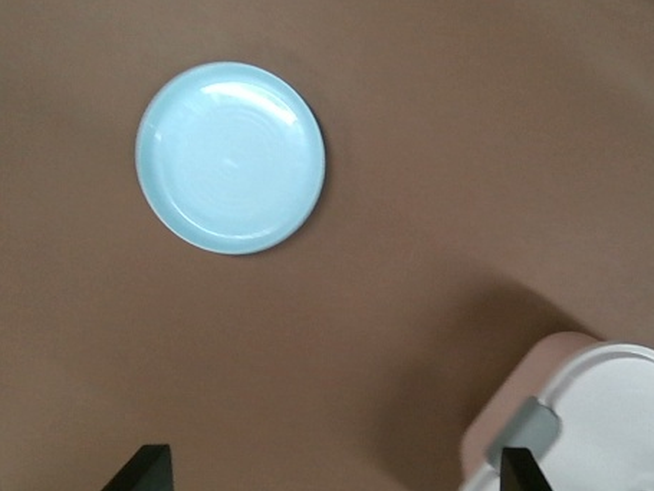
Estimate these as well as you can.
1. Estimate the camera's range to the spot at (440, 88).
55.3 cm.
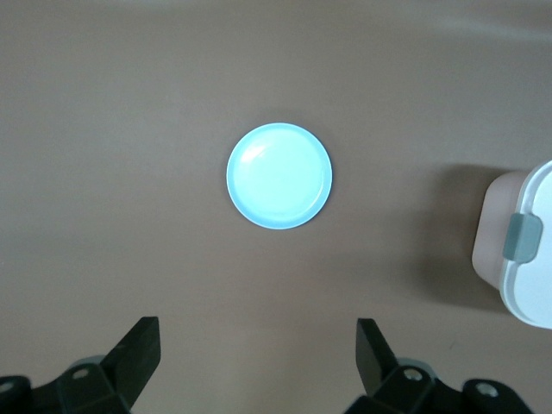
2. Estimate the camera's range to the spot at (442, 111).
58.0 cm.
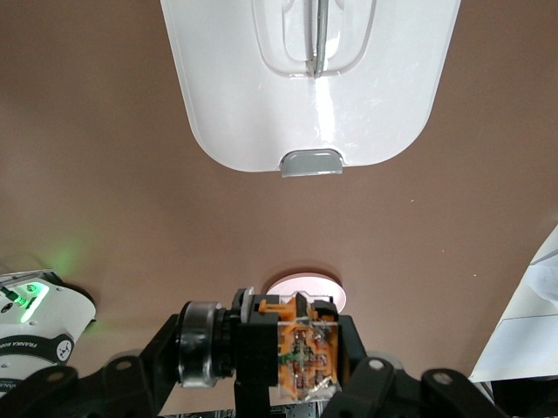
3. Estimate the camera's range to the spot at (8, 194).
54.1 cm.
